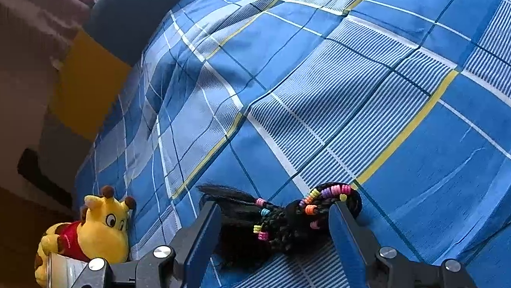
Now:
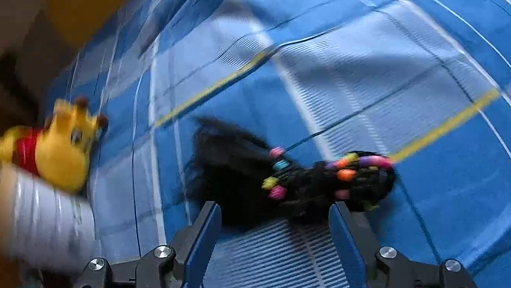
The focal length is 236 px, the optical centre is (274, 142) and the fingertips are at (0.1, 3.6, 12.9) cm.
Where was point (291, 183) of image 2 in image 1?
[272, 225]
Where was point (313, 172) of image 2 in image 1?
[286, 213]
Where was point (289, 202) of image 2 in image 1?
[274, 241]
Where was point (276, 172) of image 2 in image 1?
[262, 218]
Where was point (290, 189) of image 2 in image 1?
[271, 231]
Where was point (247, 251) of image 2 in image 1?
[261, 285]
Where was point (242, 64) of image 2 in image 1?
[228, 128]
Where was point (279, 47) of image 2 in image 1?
[251, 105]
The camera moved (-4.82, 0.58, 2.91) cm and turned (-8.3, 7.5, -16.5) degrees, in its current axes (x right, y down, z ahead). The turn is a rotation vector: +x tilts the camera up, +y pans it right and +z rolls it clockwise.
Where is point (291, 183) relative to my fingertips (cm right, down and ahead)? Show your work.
Match in image 1: (272, 225)
Lens distortion: small
Corrected for the turn = (272, 225) rotated by (8.3, -7.5, 16.5) degrees = (224, 181)
Shift in x = 224 − 291 = -67 px
Pixels from centre = 224 − 274 = -50 px
Depth = (focal length × move right − pixels from centre × move ahead) ÷ shift = (236 × (-4.82) − (-50) × 2.91) ÷ (-67) = (-1137.52 − (-145.5)) ÷ (-67) = -992.02 ÷ (-67) = 14.8 cm
Right of the camera = (x − centre x) × depth ÷ focal length = (291 − 274) × 14.8 ÷ 236 = 1.1 cm
Down from the camera = (y − centre y) × depth ÷ focal length = (183 − 142) × 14.8 ÷ 236 = 2.6 cm
From the fingertips = (right, down, depth) − fingertips = (1.1, 2.6, 14.8) − (0.1, 3.6, 12.9) = (1.0, -1.0, 1.9) cm
Between the fingers? no
